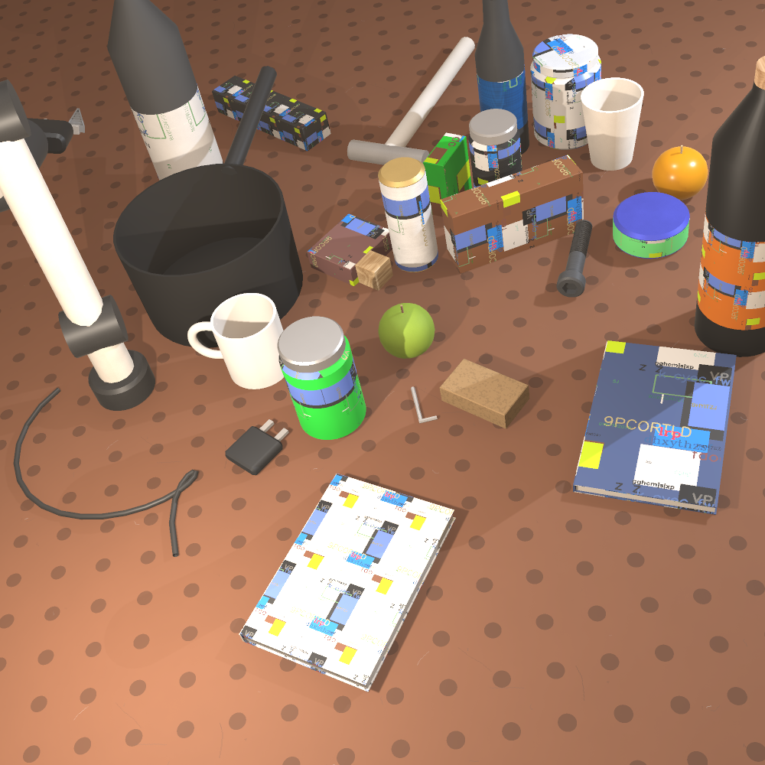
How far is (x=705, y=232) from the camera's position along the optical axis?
0.965 m

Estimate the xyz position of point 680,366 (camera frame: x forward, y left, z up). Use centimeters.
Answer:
(102.4, -30.3, 1.7)

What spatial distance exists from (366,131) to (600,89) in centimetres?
33.6

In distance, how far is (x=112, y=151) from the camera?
58.38 inches

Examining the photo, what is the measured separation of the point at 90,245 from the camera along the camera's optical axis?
4.388ft

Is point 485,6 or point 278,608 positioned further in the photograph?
point 485,6

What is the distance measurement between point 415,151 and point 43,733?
0.822 metres

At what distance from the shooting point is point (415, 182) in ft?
3.619

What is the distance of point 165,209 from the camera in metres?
1.233

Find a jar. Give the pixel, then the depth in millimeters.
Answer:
[321,377], 972 millimeters

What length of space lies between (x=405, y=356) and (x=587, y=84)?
43.6 cm

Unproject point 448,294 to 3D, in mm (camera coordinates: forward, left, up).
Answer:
(1166, -77, 102)

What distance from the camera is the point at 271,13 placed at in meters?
1.686

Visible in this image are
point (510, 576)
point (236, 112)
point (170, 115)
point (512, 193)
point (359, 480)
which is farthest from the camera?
point (236, 112)

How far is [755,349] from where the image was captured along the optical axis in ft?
3.368

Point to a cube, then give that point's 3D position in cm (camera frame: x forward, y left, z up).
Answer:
(374, 270), at (117.0, 0.9, 13.0)

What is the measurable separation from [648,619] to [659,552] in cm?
6.8

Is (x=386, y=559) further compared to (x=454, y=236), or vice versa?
(x=454, y=236)

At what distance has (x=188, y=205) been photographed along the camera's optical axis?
124.7cm
